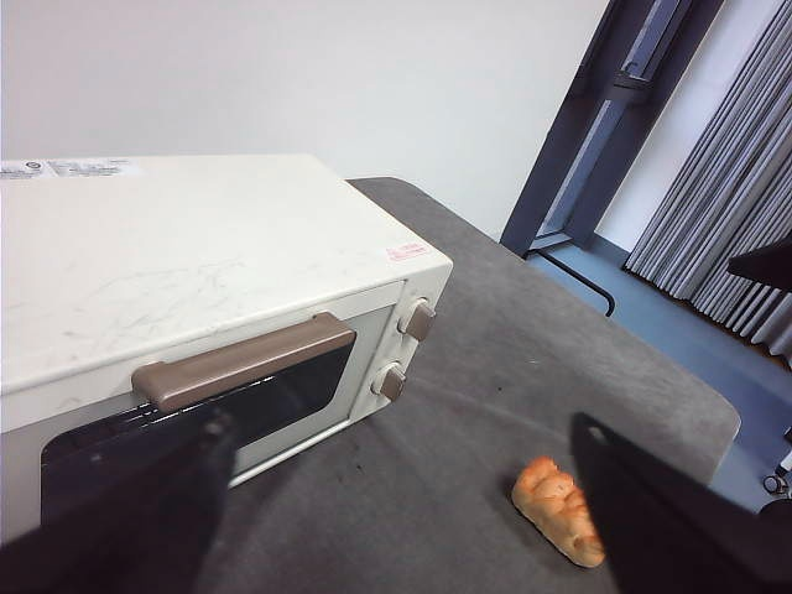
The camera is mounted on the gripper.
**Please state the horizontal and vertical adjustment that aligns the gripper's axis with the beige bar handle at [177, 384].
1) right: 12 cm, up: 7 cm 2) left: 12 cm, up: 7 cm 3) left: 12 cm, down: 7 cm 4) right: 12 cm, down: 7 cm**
3) left: 12 cm, down: 7 cm

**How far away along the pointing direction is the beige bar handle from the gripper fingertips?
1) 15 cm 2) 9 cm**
1) 15 cm

